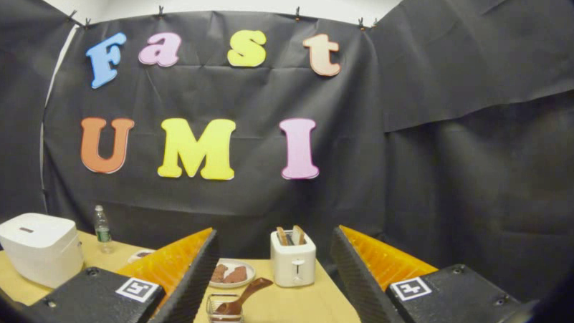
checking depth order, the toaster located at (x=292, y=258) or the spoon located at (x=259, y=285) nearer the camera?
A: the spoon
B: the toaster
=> A: the spoon
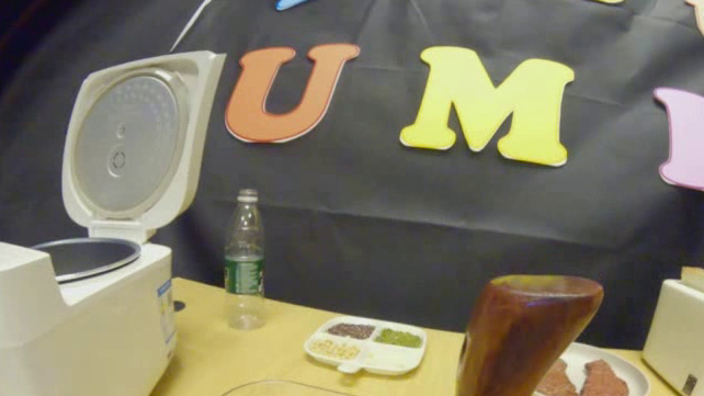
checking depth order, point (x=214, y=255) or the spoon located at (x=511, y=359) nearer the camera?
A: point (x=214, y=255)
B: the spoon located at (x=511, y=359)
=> B: the spoon located at (x=511, y=359)
